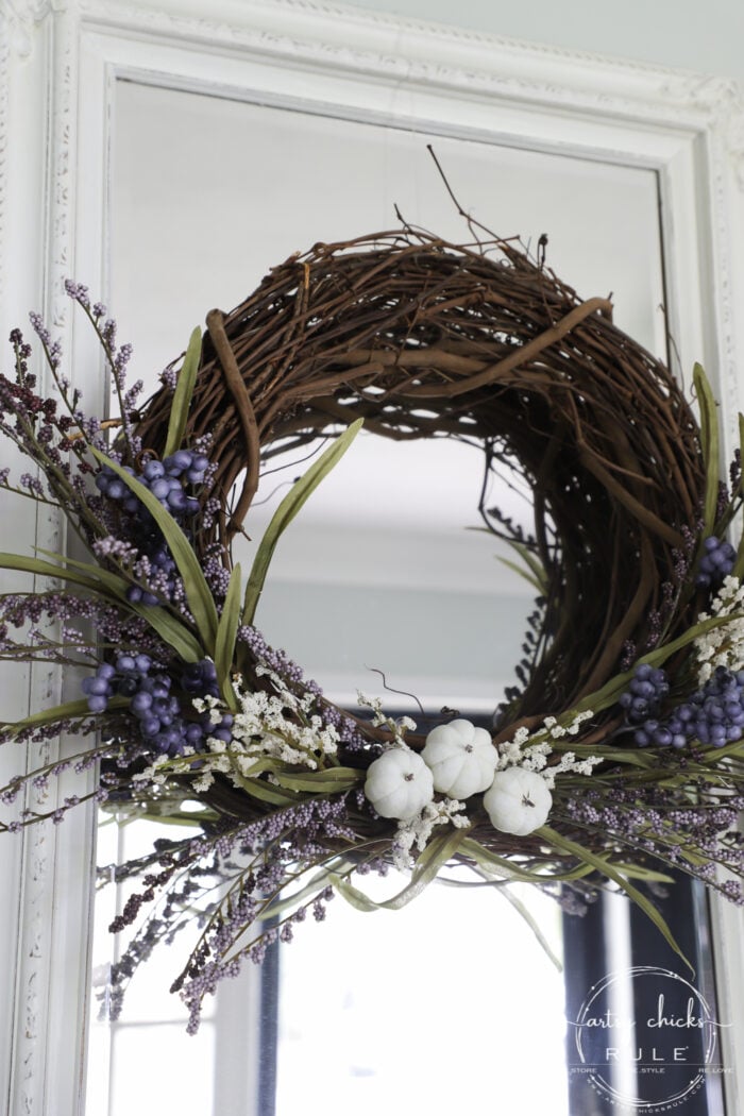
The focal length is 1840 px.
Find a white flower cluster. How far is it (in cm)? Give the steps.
Pixel: (255, 737)
Edges: (139, 777), (320, 719)
Size in pixels = sqrt((320 - 139)^2 + (777 - 719)^2) = 190 px
Real size: about 12.2 cm
Depth = focal length * real size / size in pixels = 1840 * 12.2 / 190 = 118.1 cm
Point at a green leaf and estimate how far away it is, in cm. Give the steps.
Pixel: (291, 512)
Edges: (242, 622), (358, 419)
Size in pixels = sqrt((358 - 242)^2 + (622 - 419)^2) = 234 px
Real size: about 15.5 cm
Depth = focal length * real size / size in pixels = 1840 * 15.5 / 234 = 121.9 cm
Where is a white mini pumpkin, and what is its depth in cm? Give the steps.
Pixel: (459, 758)
Edges: (444, 724), (476, 794)
Size in pixels = sqrt((476 - 444)^2 + (794 - 724)^2) = 77 px
Real size: about 5.0 cm
Depth = focal length * real size / size in pixels = 1840 * 5.0 / 77 = 119.5 cm
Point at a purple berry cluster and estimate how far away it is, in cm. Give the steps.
Pixel: (141, 520)
Edges: (141, 604), (170, 454)
Size in pixels = sqrt((170 - 141)^2 + (604 - 454)^2) = 153 px
Real size: about 9.9 cm
Depth = focal length * real size / size in pixels = 1840 * 9.9 / 153 = 119.1 cm
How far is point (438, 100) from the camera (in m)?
1.490
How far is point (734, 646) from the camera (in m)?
1.268
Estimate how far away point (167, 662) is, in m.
1.213
